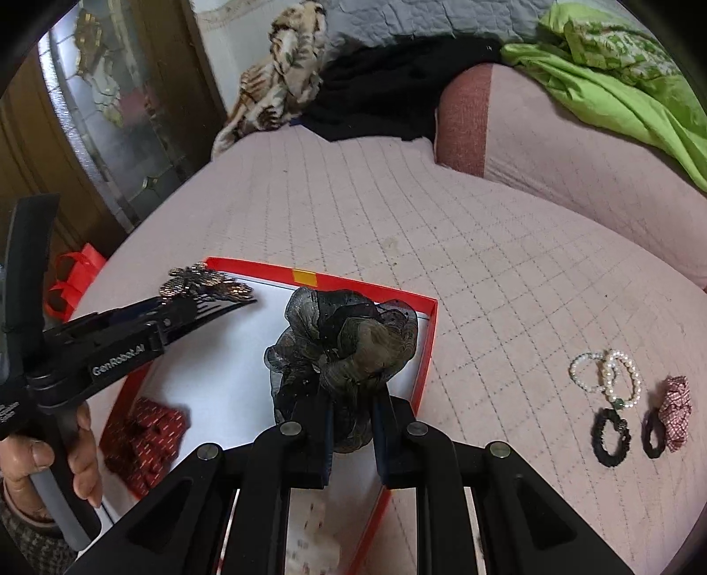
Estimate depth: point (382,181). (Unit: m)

Close to 0.390 m.

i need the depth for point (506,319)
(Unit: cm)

The depth is 23.2 cm.

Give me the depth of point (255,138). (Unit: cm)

Roughly 57.5 cm from the viewpoint.

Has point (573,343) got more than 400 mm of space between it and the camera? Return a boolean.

False

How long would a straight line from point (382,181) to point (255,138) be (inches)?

About 16.5 in.

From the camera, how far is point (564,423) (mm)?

Its depth is about 165 mm.

